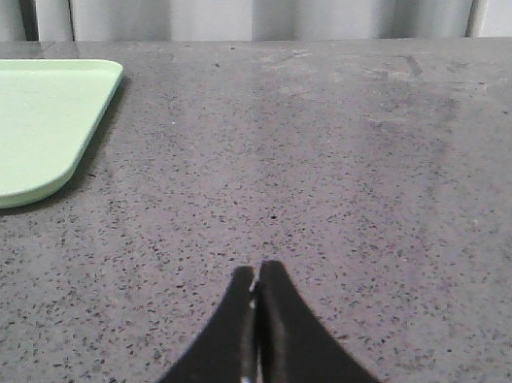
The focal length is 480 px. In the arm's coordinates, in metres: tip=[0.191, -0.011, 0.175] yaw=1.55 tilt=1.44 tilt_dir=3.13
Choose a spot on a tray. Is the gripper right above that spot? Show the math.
Tray: at (22, 117)
Spot straight below the gripper: below the picture
Gap right in the picture ≈ -0.193 m
Gap up in the picture ≈ 0.270 m
Picture right, in the arm's axes = (cos(yaw), sin(yaw)) = (cos(1.55), sin(1.55)) = (0.021, 1.000)
Picture up, in the arm's axes = (-sin(yaw), cos(yaw)) = (-1.000, 0.021)
Move = gap right · picture right + gap up · picture up = -0.193 · (0.021, 1.000) + 0.270 · (-1.000, 0.021) = (-0.274, -0.187) m
Goal = tip + move = (0.191, -0.011) + (-0.274, -0.187) = (-0.083, -0.198) m
Distance to move = √((-0.274)² + (-0.187)²) = 0.332 m
Lined up (within 0.02 m)? 0.332 ≥ 0.02, so no
